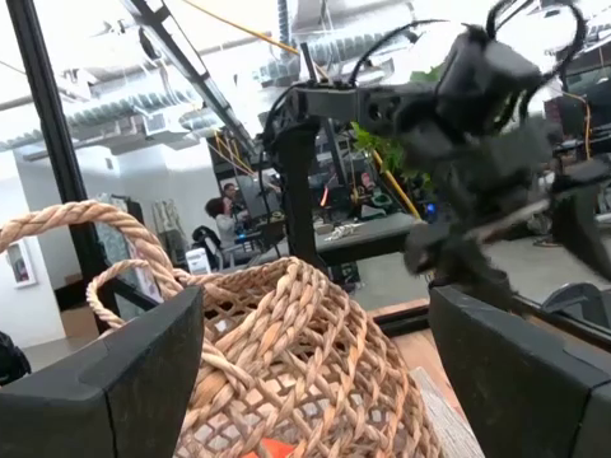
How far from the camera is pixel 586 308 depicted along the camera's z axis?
0.649 m

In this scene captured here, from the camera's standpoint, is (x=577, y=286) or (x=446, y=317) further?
(x=577, y=286)

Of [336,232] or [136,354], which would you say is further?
[336,232]

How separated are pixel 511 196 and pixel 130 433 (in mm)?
368

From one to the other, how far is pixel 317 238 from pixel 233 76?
418.9cm

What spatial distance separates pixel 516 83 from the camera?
0.341 metres

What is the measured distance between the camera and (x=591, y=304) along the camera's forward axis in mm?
652

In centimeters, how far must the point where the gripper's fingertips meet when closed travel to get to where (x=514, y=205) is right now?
31.1

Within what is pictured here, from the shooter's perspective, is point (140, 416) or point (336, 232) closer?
point (140, 416)

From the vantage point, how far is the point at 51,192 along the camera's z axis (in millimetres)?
5114

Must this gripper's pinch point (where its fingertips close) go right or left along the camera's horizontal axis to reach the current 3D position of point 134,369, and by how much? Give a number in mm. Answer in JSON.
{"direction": "left", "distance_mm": 33}

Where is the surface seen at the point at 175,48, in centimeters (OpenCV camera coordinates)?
(-95.9, -131.9, 296.8)

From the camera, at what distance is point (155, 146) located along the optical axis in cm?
527.3

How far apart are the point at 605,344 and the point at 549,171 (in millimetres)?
310

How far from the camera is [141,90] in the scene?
4.796 m

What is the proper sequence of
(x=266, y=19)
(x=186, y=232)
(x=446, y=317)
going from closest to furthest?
(x=446, y=317) < (x=266, y=19) < (x=186, y=232)

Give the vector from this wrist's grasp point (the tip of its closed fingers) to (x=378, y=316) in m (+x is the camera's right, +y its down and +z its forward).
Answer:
(0.138, 0.152, 0.708)

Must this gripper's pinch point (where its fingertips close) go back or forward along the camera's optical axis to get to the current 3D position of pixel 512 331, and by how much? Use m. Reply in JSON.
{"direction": "back", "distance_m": 0.030}

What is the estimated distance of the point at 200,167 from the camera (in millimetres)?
5354

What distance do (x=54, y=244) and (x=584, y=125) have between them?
628.7 centimetres

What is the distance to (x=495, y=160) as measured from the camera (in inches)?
13.64

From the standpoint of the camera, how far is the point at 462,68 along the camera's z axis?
361 mm

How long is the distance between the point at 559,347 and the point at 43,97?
0.815 meters

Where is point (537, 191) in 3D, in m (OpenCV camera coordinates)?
(0.202, -0.033, 0.368)

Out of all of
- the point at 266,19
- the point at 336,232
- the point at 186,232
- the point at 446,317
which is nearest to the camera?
the point at 446,317

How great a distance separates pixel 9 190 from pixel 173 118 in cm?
223.2

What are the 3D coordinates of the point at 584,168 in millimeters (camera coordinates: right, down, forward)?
(238, -52, 362)
